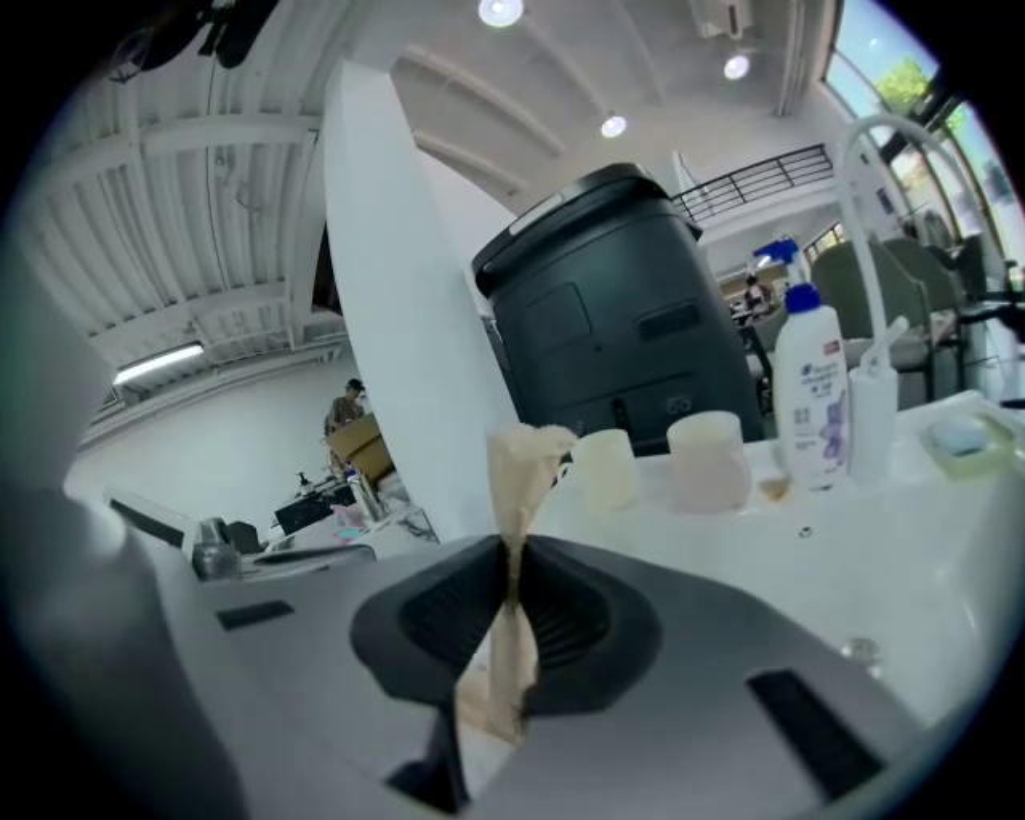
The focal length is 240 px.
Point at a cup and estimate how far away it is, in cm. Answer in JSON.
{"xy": [602, 457], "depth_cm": 30.2}
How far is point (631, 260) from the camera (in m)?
0.396
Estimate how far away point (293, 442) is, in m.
2.472
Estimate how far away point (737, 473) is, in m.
0.197
